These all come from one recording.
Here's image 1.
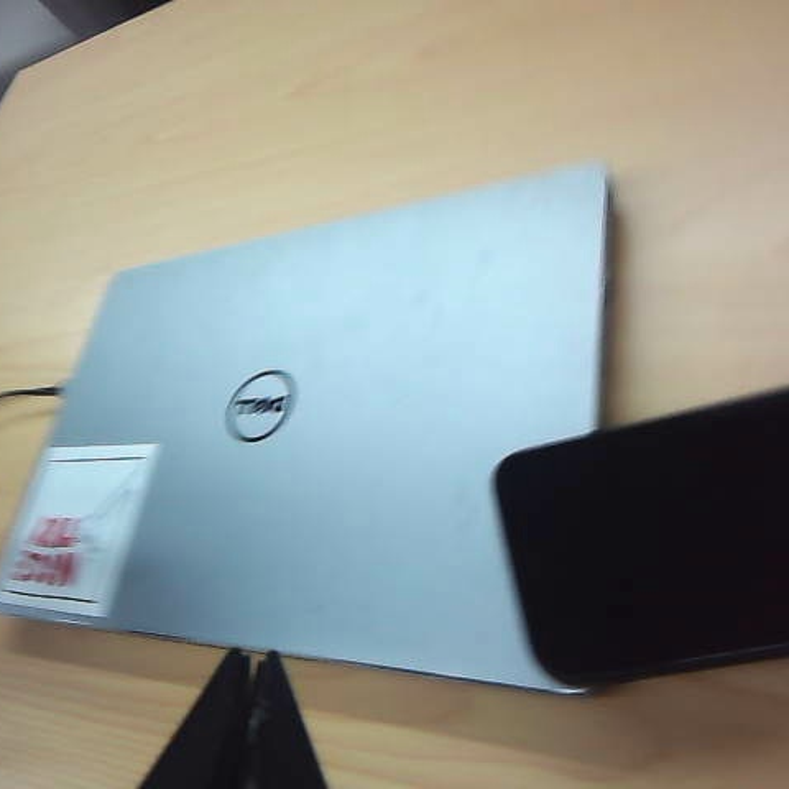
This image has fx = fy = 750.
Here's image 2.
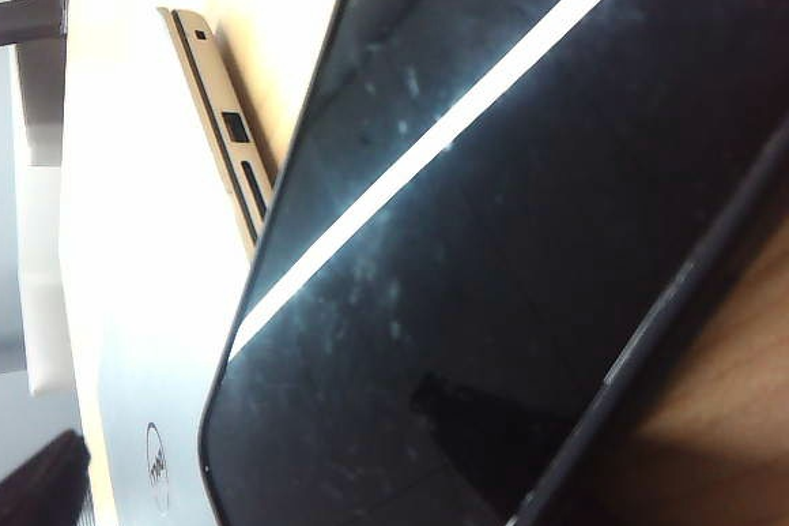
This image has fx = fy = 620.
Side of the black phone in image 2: right.
